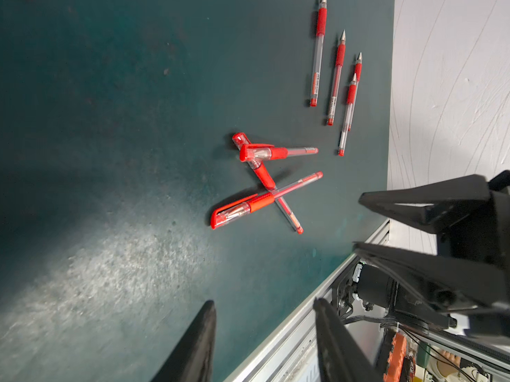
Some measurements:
The gap from the gripper tips to the pen @ x=341, y=46 is around 356 millimetres.
